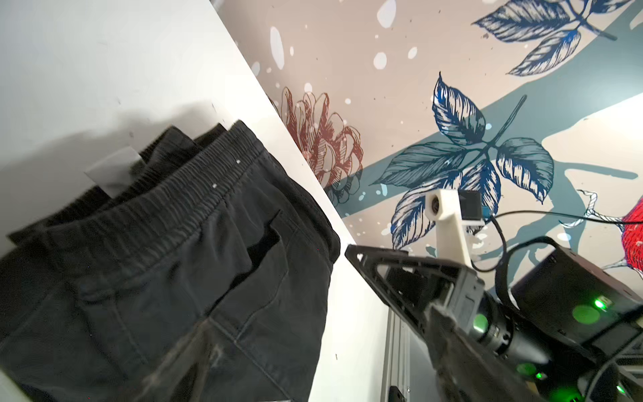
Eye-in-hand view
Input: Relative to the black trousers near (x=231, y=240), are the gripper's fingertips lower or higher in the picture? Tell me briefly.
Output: In the picture, the gripper's fingertips appear lower than the black trousers near (x=231, y=240).
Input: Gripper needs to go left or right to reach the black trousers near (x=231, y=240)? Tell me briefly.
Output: My answer: left.
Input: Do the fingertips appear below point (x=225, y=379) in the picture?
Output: No.
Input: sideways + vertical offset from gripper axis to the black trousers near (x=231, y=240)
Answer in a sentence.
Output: You'd move 8.3 cm left and 4.2 cm down.
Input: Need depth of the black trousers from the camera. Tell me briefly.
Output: Close to 21.1 cm.
